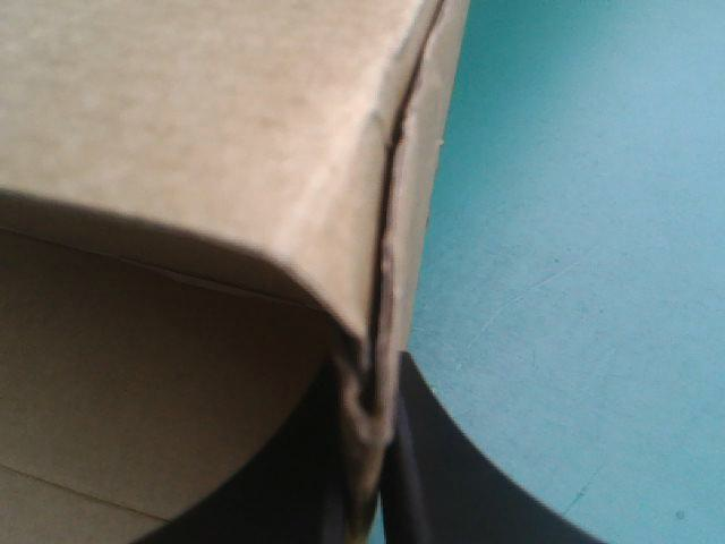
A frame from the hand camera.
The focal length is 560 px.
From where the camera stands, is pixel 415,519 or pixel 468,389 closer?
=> pixel 415,519
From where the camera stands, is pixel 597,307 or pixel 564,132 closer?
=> pixel 597,307
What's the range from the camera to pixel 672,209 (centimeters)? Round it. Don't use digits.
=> thirty centimetres
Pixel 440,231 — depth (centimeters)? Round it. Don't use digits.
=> twenty-eight centimetres
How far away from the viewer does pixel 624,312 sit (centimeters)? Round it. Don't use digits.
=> twenty-six centimetres
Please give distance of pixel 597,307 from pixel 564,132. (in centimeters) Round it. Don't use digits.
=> eleven centimetres
